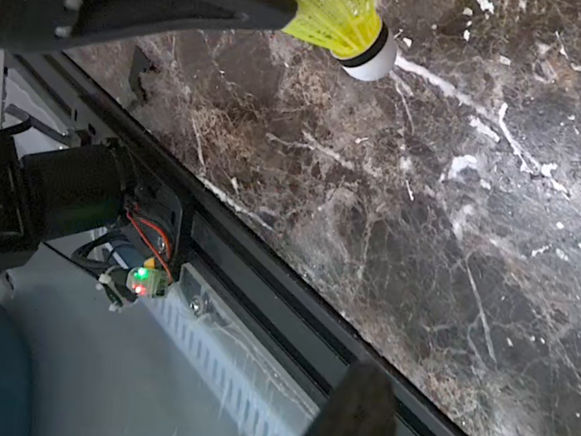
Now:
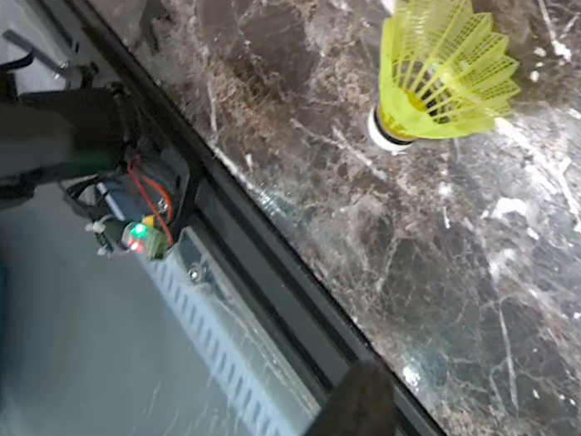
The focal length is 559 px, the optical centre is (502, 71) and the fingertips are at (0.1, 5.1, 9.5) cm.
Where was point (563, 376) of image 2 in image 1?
[531, 317]
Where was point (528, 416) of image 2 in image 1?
[506, 366]
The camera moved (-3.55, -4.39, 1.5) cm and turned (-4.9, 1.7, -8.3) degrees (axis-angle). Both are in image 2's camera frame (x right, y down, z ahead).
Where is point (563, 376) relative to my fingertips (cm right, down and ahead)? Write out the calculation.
Same point in image 1: (531, 317)
Lens distortion: small
With the camera's turn undone = (531, 317) rotated by (4.9, -1.7, 8.3) degrees = (483, 262)
Shift in y = 262 − 376 = -114 px
Pixels from centre = 262 − 71 = 191 px
Depth = (focal length × move down − pixels from centre × move ahead) ÷ shift = (559 × (-4.39) − 191 × 1.5) ÷ (-114) = (-2454.01 − 286.5) ÷ (-114) = -2740.51 ÷ (-114) = 24.0 cm
Right of the camera ≈ 2.6 cm
Down from the camera ≈ 12.2 cm
Offset = (right, down, depth) − fingertips = (2.6, 12.2, 24.0) − (0.1, 5.1, 9.5) = (2.5, 7.1, 14.5) cm
Between the fingers? no
